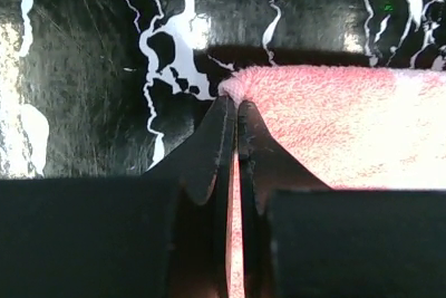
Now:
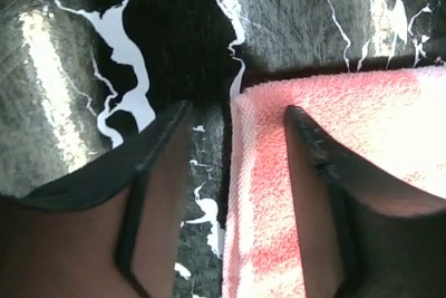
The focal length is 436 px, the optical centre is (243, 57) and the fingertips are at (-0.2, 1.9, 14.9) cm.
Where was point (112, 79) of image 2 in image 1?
[162, 0]
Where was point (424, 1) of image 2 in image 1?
out of view
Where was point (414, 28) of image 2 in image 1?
[427, 14]
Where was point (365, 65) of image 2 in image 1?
[382, 38]
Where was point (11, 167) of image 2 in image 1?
[49, 68]
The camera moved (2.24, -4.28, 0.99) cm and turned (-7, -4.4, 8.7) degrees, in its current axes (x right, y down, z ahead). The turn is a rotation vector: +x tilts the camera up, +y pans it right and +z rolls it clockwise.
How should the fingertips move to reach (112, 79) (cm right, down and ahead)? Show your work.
In image 1: (162, 0)
Lens distortion: small
With the camera's turn undone = (162, 0) rotated by (7, 4.4, -8.7) degrees = (183, -43)
Disparity in y = -43 − 79 = -122 px
Pixels from centre = -43 − 57 = -100 px
Depth = (focal length × move down − pixels from centre × move ahead) / disparity = (436 × (-4.28) − (-100) × 0.99) / (-122) = (-1866.08 − (-99)) / (-122) = -1767.08 / (-122) = 14.5 cm
Right of the camera = (x − centre x) × depth / focal length = (112 − 243) × 14.5 / 436 = -4.4 cm
Down from the camera = (y − centre y) × depth / focal length = (79 − 57) × 14.5 / 436 = 0.7 cm
From the fingertips = (right, down, depth) − fingertips = (-4.4, 0.7, 14.5) − (-0.2, 1.9, 14.9) = (-4.2, -1.2, -0.4) cm
Between the fingers? maybe
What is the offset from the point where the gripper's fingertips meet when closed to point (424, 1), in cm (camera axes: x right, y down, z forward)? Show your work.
In image 1: out of view, so can't triangulate
Depth by eye ≈ 16.6 cm
Right of the camera = (x − centre x) × depth / focal length = (424 − 243) × 16.6 / 436 = 6.9 cm
Down from the camera = (y − centre y) × depth / focal length = (1 − 57) × 16.6 / 436 = -2.1 cm
From the fingertips = (right, down, depth) − fingertips = (6.9, -2.1, 16.6) − (-0.2, 1.9, 14.9) = (7.1, -4.0, 1.7) cm
Between the fingers? no
